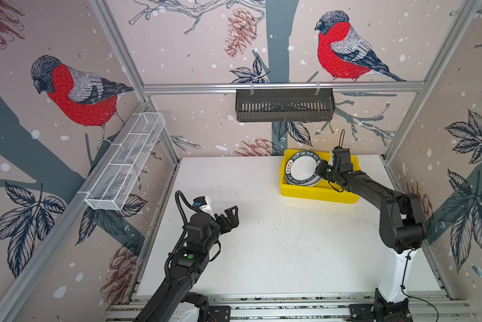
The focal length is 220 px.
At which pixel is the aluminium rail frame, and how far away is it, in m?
(302, 314), 0.761 m
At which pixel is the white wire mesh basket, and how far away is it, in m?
(114, 184), 0.733 m
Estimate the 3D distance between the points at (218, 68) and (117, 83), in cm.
38.6
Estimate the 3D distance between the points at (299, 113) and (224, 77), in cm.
38.2
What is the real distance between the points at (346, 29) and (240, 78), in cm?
45.4
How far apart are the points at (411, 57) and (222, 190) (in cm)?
99.7
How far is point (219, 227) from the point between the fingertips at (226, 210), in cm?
11.8
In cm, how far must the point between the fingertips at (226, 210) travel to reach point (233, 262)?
21.8
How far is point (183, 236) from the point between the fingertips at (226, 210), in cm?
22.9
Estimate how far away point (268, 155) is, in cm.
129.1
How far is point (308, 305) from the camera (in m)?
0.778
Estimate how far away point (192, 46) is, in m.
0.832
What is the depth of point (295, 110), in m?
1.093
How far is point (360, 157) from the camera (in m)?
1.250
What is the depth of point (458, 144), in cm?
79.2
